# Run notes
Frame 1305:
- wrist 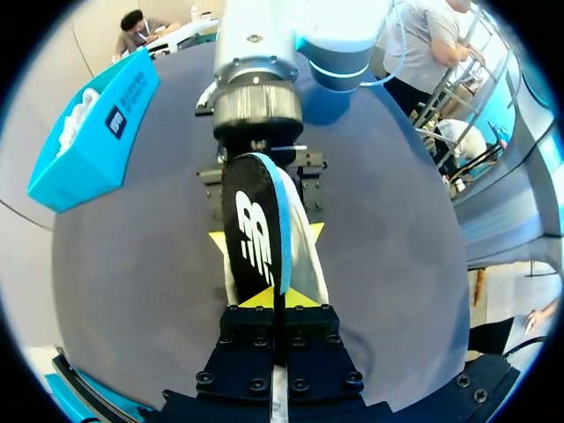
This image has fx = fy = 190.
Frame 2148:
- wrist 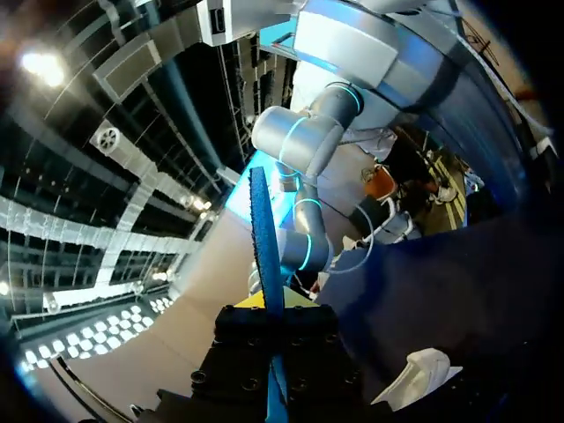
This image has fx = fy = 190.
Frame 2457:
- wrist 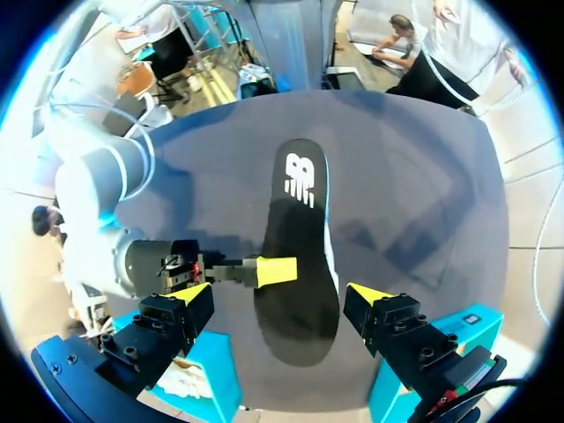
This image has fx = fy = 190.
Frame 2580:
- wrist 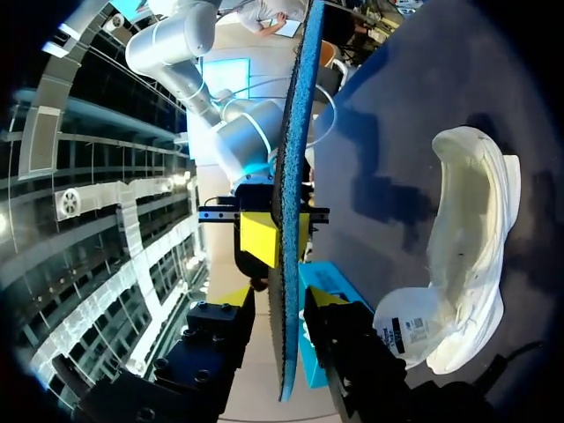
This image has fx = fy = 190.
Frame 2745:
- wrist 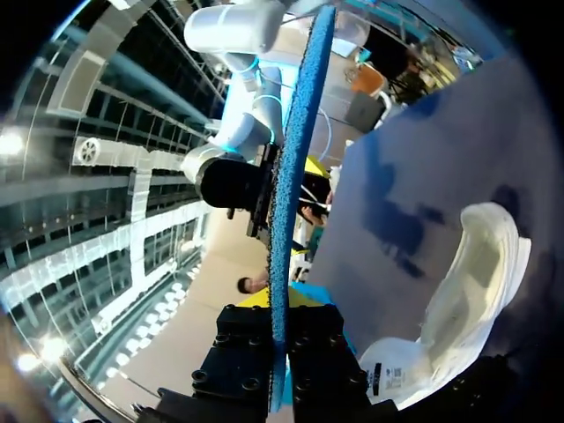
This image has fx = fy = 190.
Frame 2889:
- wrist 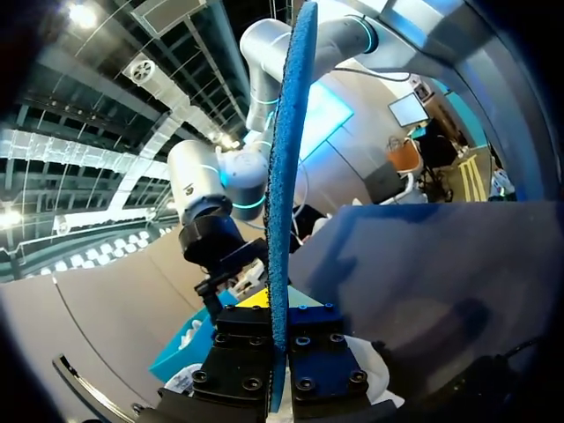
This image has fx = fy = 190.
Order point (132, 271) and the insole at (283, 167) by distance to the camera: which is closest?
The insole at (283, 167).
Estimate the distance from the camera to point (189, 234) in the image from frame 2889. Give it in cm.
Approximately 19.3cm.
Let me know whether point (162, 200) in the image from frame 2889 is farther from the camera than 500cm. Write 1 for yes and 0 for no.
1
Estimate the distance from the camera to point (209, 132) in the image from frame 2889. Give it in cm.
Approximately 560.5cm.
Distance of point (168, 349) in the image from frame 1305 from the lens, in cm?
Approximately 17.4cm.
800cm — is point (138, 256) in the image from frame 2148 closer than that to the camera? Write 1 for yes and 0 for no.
1
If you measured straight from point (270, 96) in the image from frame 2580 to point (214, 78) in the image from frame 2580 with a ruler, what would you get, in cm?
Approximately 64.6cm.
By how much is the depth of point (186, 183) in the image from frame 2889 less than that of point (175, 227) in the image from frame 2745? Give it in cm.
624.4cm.
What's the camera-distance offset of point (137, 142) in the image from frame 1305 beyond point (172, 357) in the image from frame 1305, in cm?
Approximately 10.7cm.
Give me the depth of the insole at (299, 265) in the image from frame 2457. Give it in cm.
Approximately 17.3cm.
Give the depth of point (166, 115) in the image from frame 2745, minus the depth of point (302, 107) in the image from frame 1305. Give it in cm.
414.8cm.
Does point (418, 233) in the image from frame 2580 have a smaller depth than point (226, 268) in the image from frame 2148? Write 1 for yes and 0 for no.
1
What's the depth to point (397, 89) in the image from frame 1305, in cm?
Approximately 59.6cm.
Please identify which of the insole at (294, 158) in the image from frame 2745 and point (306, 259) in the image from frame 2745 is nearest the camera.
The insole at (294, 158) in the image from frame 2745.
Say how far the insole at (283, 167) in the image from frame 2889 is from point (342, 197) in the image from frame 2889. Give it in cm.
Approximately 209.9cm.
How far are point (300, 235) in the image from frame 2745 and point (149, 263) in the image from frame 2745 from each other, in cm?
Approximately 624.8cm.
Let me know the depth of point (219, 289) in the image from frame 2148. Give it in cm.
Approximately 223.2cm.
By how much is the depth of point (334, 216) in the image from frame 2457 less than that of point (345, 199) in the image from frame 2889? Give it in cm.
163.5cm.
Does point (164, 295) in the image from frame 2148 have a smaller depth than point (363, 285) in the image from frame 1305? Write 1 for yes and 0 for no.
0
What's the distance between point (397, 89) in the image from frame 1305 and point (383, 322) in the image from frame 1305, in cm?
Approximately 93.7cm.
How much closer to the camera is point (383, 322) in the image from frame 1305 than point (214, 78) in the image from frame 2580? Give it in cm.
113.6cm.
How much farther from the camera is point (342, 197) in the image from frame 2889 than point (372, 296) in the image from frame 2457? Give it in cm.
194.9cm.
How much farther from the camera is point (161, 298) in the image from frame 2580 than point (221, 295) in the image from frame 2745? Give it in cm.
262.6cm.
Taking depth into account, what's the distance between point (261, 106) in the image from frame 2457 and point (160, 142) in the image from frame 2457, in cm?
Approximately 35.0cm.
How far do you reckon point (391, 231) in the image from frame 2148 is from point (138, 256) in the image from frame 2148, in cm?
Approximately 736.3cm.
